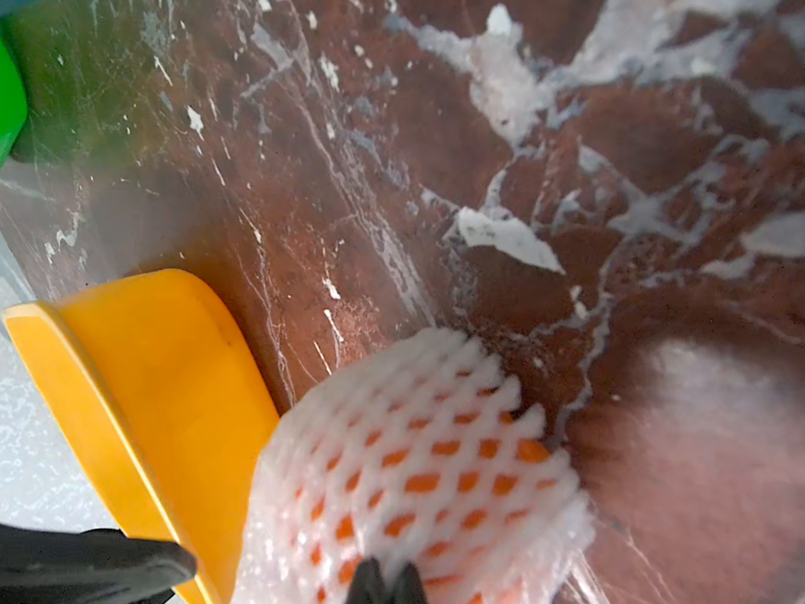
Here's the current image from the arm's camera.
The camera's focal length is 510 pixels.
Which way should the wrist camera pan, right or left, to push the yellow tray located at (137, 354) out of the image soonest? Answer: Right.
If only the left half of the picture were blacked out, would the yellow tray located at (137, 354) be mostly blacked out too? Answer: Yes.
